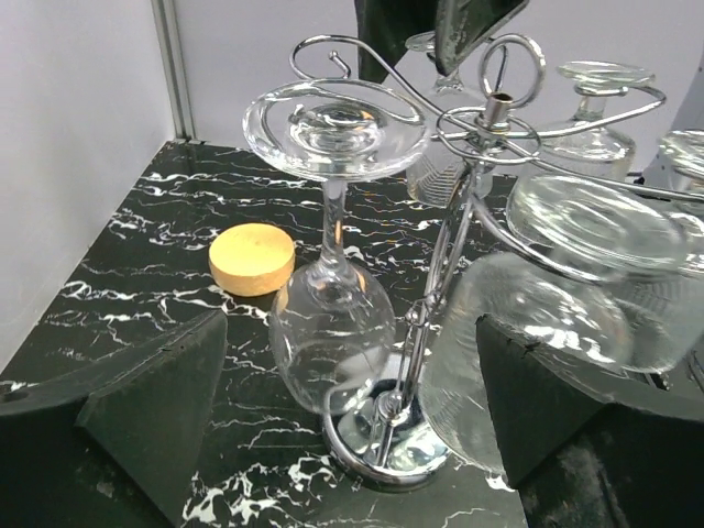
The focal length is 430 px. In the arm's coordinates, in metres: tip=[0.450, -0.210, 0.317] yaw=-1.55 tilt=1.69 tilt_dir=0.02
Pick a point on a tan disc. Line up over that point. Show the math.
Tan disc: pixel (253, 255)
Where the gripper would land: below the picture
Gap right in the picture ≈ -0.107 m
Gap up in the picture ≈ 0.314 m
Picture right, in the arm's axes = (cos(yaw), sin(yaw)) = (cos(-1.55), sin(-1.55)) = (0.021, -1.000)
Picture up, in the arm's axes = (-sin(yaw), cos(yaw)) = (1.000, 0.021)
Move = gap right × picture right + gap up × picture up = -0.107 × (0.021, -1.000) + 0.314 × (1.000, 0.021) = (0.312, 0.114) m
Target = tip + move = (0.450, -0.210) + (0.312, 0.114) = (0.762, -0.096) m
Distance to move = √(0.312² + 0.114²) = 0.332 m
Lined up already (within 0.02 m)? 0.332 ≥ 0.02, so no
